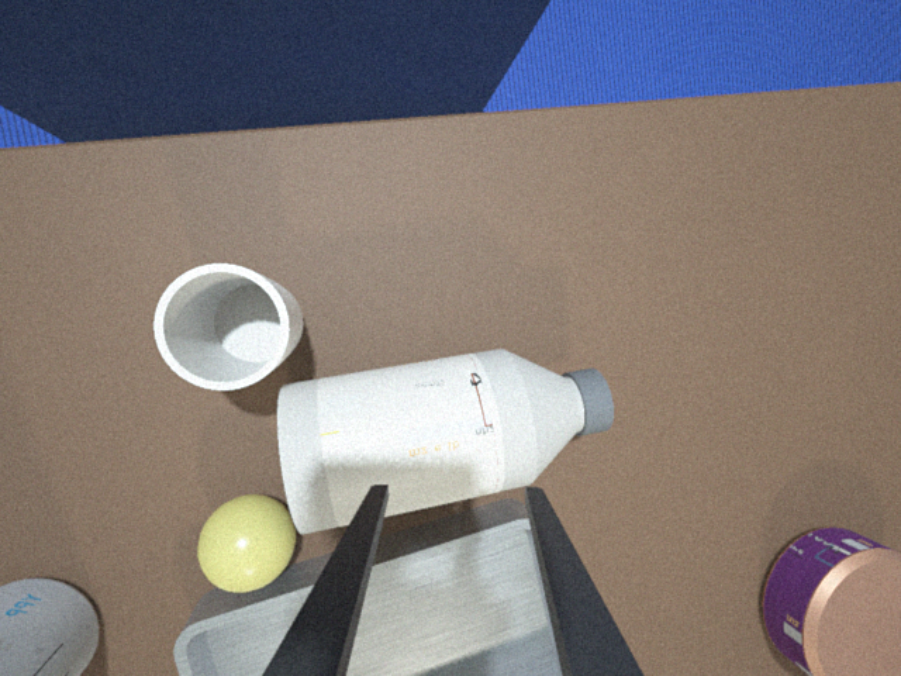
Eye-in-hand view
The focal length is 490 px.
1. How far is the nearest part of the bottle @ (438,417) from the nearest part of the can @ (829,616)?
Roughly 15.5 centimetres.
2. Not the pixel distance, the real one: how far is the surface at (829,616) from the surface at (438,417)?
Roughly 24.5 centimetres.
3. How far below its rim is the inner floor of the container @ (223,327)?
Roughly 5.4 centimetres.
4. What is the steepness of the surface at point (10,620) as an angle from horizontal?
Roughly 90°.
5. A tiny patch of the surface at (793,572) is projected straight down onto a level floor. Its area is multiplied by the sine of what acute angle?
Roughly 0°.
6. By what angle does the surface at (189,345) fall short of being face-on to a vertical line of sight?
Roughly 89°.
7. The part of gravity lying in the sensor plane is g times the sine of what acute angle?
Roughly 11°.
